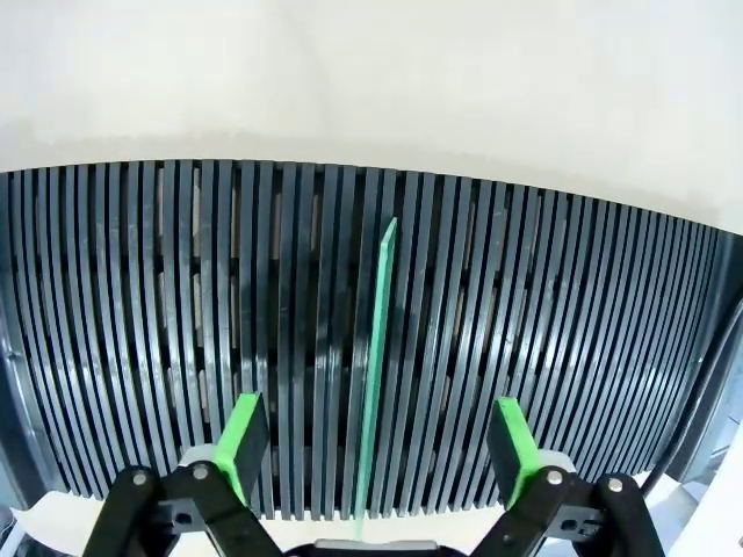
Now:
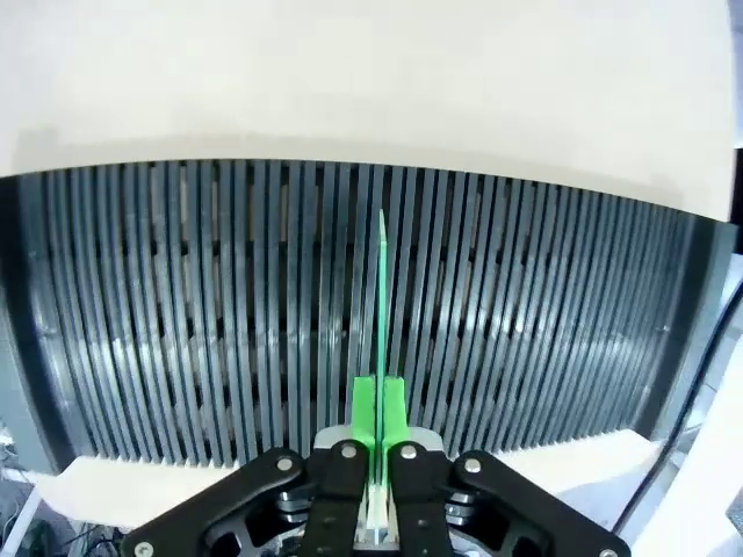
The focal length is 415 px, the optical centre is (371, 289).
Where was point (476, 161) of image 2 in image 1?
[502, 169]
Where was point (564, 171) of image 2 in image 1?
[600, 182]
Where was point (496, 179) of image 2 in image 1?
[526, 189]
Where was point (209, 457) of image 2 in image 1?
hidden
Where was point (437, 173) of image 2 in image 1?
[458, 181]
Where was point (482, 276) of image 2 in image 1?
[508, 304]
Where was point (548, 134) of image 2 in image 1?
[580, 141]
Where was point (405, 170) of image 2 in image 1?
[421, 176]
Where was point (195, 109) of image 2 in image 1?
[178, 104]
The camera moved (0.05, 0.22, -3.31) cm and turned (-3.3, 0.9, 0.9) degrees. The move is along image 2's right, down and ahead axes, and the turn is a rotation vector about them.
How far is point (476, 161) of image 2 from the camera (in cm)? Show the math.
In image 1: (502, 169)
Lens distortion: too large to triangulate
Depth: about 21.6 cm
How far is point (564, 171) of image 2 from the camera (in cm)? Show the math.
In image 1: (600, 182)
Lens distortion: too large to triangulate
Depth: about 22.6 cm
